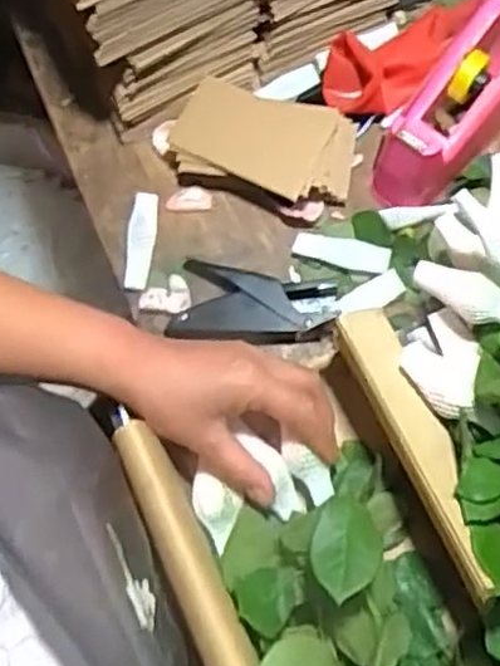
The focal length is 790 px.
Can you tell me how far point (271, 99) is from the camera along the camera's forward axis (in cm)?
75.5

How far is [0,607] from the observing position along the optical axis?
0.978ft

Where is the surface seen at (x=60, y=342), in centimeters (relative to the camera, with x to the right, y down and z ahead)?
(-12.2, 0.3, 53.4)

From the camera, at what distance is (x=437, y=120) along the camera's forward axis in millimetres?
690

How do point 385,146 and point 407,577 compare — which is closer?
point 407,577

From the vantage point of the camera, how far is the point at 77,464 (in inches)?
14.53

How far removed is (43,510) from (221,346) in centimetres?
24.0

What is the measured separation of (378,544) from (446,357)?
124 mm

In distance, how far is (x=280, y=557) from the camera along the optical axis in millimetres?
557

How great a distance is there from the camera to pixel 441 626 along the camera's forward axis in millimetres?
544

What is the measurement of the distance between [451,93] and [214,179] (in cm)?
23.5

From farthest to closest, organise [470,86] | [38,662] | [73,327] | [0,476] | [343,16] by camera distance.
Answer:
[343,16], [470,86], [73,327], [0,476], [38,662]

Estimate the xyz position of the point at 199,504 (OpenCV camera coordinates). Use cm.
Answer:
(-3.3, 11.3, 57.1)

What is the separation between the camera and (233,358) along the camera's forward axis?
0.539 metres

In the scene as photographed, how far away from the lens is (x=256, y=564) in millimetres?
547

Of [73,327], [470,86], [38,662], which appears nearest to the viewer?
[38,662]

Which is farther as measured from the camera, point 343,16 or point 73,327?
point 343,16

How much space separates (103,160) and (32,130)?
0.631 meters

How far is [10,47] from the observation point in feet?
5.033

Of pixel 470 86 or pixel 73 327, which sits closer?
pixel 73 327

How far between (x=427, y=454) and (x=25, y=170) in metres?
1.077

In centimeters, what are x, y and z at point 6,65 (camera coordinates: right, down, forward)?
(-49.7, -54.9, 159.5)

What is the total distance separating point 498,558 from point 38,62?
2.121 ft
